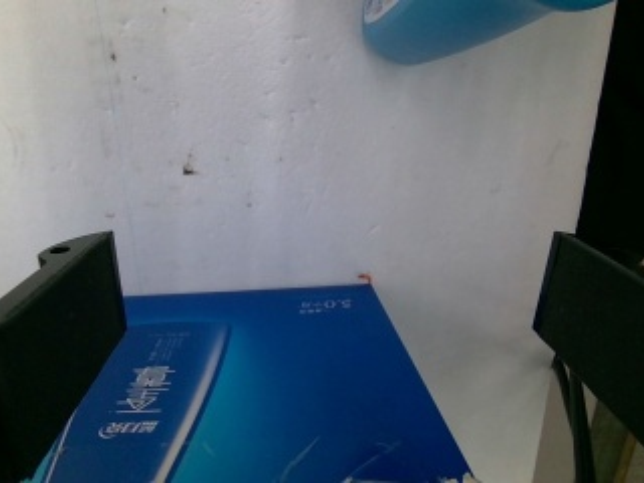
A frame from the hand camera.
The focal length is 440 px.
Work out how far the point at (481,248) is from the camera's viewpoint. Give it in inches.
That's 12.0 inches.
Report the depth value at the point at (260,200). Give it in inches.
About 10.9 inches from the camera.
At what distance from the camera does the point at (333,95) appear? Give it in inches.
The point at (333,95) sits about 10.3 inches away.
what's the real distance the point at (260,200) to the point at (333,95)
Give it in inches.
My estimate is 3.0 inches.
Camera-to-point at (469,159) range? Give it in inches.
About 11.2 inches from the camera.
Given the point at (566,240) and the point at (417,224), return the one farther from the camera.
The point at (417,224), I'd say.
